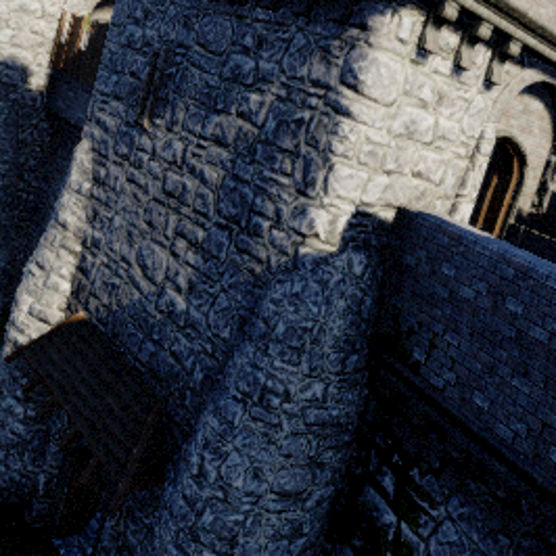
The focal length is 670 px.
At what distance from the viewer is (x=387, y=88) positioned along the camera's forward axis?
10.5m

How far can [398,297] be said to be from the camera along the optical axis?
11.4 meters

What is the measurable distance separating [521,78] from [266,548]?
9720mm

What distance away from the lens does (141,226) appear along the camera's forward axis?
1543cm

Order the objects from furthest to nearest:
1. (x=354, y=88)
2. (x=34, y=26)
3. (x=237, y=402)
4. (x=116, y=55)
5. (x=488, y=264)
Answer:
(x=34, y=26)
(x=116, y=55)
(x=237, y=402)
(x=354, y=88)
(x=488, y=264)

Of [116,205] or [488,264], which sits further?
[116,205]

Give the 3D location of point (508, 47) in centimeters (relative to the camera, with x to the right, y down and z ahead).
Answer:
(420, -422, 1137)

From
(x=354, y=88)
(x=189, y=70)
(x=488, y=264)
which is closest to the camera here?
(x=488, y=264)

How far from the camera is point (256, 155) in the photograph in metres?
12.4

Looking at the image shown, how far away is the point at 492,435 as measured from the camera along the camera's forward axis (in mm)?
9335

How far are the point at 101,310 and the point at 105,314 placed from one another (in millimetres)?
239

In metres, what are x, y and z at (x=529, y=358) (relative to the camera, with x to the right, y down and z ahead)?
(3.49, 1.10, 8.89)

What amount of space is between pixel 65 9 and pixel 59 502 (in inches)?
717

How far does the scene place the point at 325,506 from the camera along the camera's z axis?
12.7 metres

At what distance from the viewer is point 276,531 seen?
11.8m

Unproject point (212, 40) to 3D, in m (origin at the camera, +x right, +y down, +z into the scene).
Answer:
(-1.28, -4.88, 13.73)

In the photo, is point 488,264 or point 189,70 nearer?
point 488,264

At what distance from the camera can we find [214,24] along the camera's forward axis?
1371 centimetres

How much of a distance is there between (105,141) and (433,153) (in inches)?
346

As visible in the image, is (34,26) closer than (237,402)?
No

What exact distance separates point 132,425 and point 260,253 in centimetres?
453

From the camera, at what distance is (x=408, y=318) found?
11.2 meters

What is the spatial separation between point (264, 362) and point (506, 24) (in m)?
7.20
